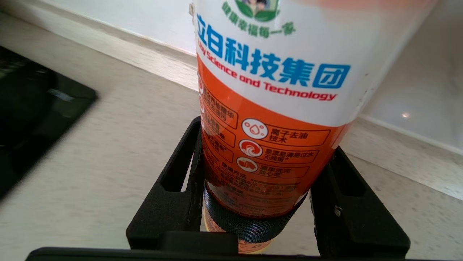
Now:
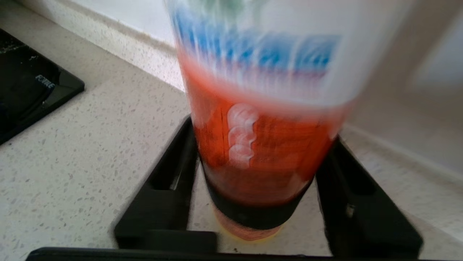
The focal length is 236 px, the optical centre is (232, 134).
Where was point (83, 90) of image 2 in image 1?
[96, 98]
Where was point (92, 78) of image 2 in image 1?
[101, 85]
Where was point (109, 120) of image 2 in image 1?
[129, 125]
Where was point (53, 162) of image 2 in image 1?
[89, 169]
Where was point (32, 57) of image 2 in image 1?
[39, 72]
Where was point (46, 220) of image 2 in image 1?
[97, 218]
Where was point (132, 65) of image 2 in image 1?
[137, 68]
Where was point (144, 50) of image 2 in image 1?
[149, 55]
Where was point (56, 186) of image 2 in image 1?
[97, 189]
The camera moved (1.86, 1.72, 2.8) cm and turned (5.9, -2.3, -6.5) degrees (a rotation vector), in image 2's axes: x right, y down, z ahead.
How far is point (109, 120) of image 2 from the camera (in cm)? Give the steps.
In image 1: (129, 125)
Lens distortion: small
With the camera's turn undone = (129, 125) rotated by (-5.9, 2.3, 6.5) degrees = (140, 138)
Shift in x = 140 - 109 = 31 px
Pixels from centre = 140 - 232 = -92 px
Depth = (focal length * move right - pixels from centre * move ahead) / shift = (236 * 1.86 - (-92) * 2.8) / 31 = (438.96 - (-257.6)) / 31 = 696.56 / 31 = 22.5 cm
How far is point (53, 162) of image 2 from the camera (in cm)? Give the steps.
In image 1: (89, 169)
Lens distortion: small
With the camera's turn undone = (89, 169) rotated by (-5.9, 2.3, 6.5) degrees = (95, 177)
Shift in x = 95 - 53 = 42 px
Pixels from centre = 95 - 232 = -137 px
Depth = (focal length * move right - pixels from centre * move ahead) / shift = (236 * 1.86 - (-137) * 2.8) / 42 = (438.96 - (-383.6)) / 42 = 822.56 / 42 = 19.6 cm
